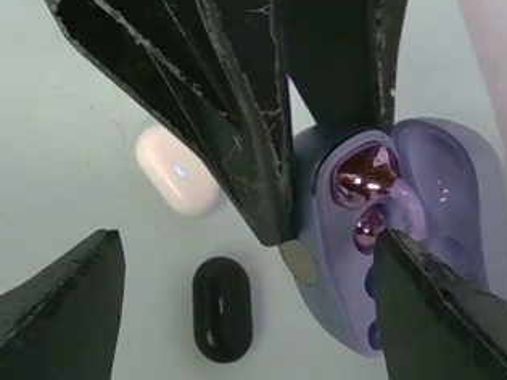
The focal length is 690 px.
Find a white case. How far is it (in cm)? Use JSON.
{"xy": [174, 169], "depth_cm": 45.3}
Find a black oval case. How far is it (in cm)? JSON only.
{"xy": [219, 308], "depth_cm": 43.4}
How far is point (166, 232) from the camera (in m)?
0.459
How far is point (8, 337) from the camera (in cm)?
8.6
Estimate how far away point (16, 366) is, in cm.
8.1
